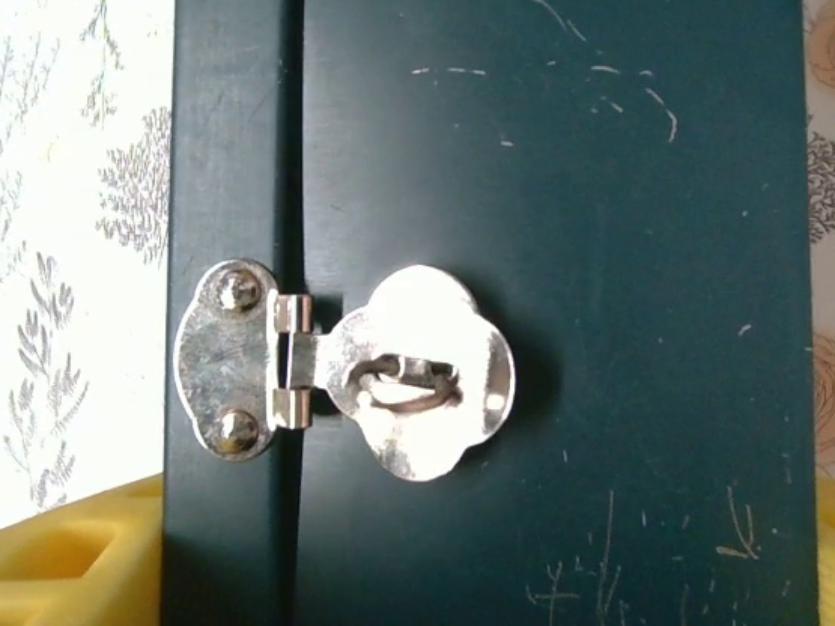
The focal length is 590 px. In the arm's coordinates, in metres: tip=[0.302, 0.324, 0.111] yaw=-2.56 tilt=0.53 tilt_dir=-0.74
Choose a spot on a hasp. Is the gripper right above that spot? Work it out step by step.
Hasp: at (331, 372)
Where the gripper would land: (468, 487)
Error right in the image ≈ -0.012 m
Error up in the image ≈ 0.022 m
Image right, in the arm's axes = (cos(yaw), sin(yaw)) = (cos(-2.56), sin(-2.56)) = (-0.836, -0.549)
Image up, in the arm's axes = (-sin(yaw), cos(yaw)) = (0.549, -0.836)
Move = error right × image right + error up × image up = -0.012 × (-0.836, -0.549) + 0.022 × (0.549, -0.836) = (0.022, -0.012) m
New position = tip + move = (0.302, 0.324) + (0.022, -0.012) = (0.324, 0.312) m
Distance to move = √(0.022² + (-0.012)²) = 0.025 m
Lined up (within 0.02 m)? 0.025 ≥ 0.02, so no
